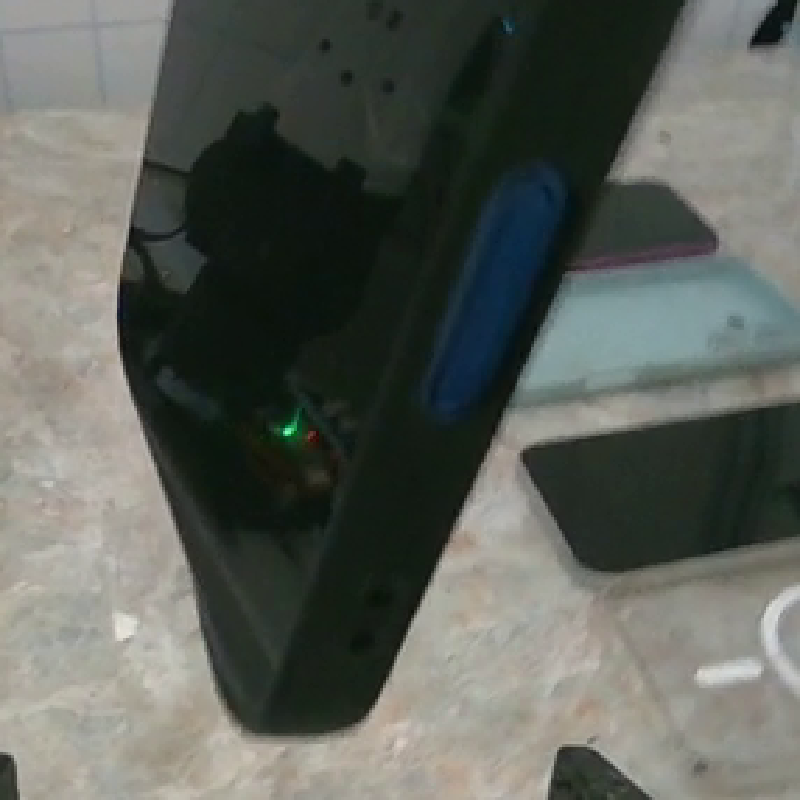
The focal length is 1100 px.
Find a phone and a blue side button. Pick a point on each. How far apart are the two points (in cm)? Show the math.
Phone: pixel (672, 493), depth ≈ 38.8 cm
Blue side button: pixel (521, 219), depth ≈ 6.3 cm
Difference in the image plane ≈ 13.7 cm
Depth difference = 38.8 − 6.3 = 32.5 cm
Distance = √(difference in the image plane² + depth difference²) = √(13.7² + 32.5²) = 35.3 cm
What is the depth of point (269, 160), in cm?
9.6
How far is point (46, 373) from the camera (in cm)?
47.0
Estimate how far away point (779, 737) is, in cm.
31.9
